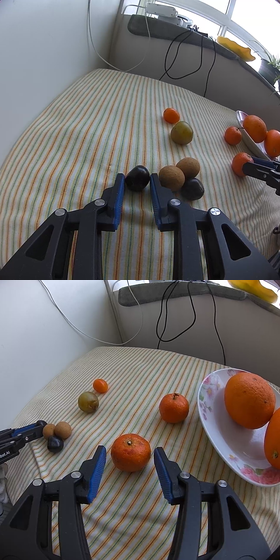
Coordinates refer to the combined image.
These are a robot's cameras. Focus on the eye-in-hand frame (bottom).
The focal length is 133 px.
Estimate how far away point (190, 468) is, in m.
0.121
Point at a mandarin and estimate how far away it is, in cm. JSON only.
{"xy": [130, 452], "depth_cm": 11.0}
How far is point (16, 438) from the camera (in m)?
0.133
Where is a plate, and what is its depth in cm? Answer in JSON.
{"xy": [209, 400], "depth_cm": 14.2}
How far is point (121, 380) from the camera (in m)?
0.243
